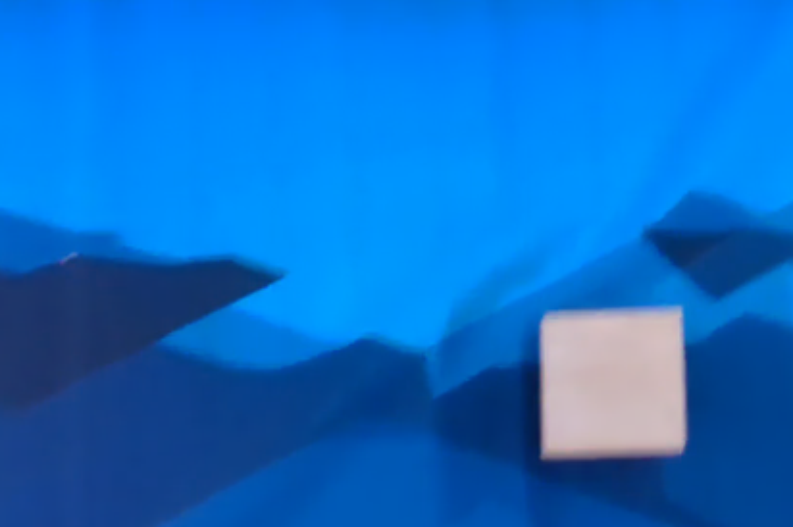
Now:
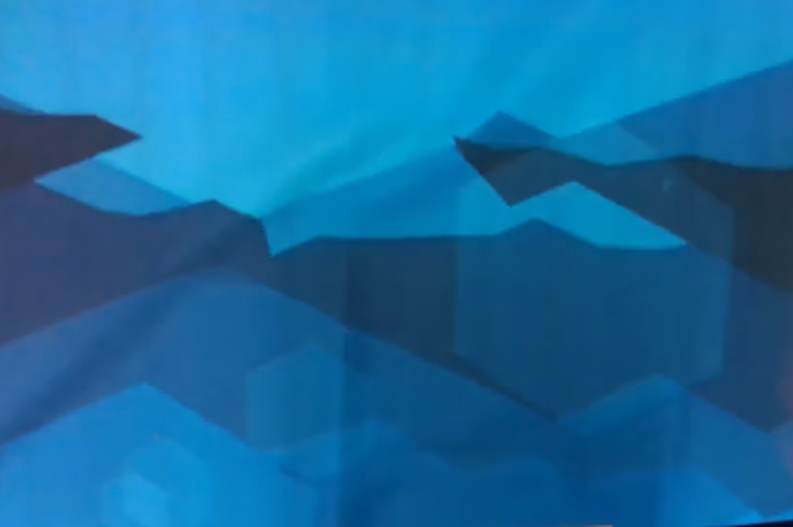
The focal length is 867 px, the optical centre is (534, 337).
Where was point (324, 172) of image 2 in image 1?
[491, 288]
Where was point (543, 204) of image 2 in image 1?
[756, 294]
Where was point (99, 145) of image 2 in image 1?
[235, 291]
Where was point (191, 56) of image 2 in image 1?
[335, 180]
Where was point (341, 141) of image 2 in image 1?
[508, 251]
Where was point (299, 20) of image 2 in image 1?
[452, 125]
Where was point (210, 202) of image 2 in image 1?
[364, 341]
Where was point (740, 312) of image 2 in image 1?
out of view
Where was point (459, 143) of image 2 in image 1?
[645, 235]
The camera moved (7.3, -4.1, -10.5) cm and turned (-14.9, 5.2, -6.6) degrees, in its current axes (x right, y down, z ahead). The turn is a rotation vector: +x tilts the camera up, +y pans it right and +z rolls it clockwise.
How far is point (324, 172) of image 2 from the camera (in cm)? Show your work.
Same point in image 1: (491, 288)
Lens distortion: small
With the camera's turn undone = (491, 288) rotated by (14.9, -5.2, 6.6) degrees = (427, 42)
Shift in y = 42 - 172 = -130 px
Pixels from centre = 42 - 337 = -295 px
Depth = (focal length * move down - pixels from centre * move ahead) / shift = (867 * (-4.1) - (-295) * (-10.5)) / (-130) = (-3554.7 - 3097.5) / (-130) = -6652.2 / (-130) = 51.2 cm
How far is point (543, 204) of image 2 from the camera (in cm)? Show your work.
Same point in image 1: (756, 294)
Lens distortion: small
With the camera's turn undone = (756, 294) rotated by (14.9, -5.2, 6.6) degrees = (698, 86)
Shift in x = 698 - 543 = 155 px
Pixels from centre = 698 - 534 = 164 px
Depth = (focal length * move right - pixels from centre * move ahead) / shift = (867 * 7.3 - 164 * (-10.5)) / 155 = (6329.1 - (-1722)) / 155 = 8051.1 / 155 = 51.9 cm
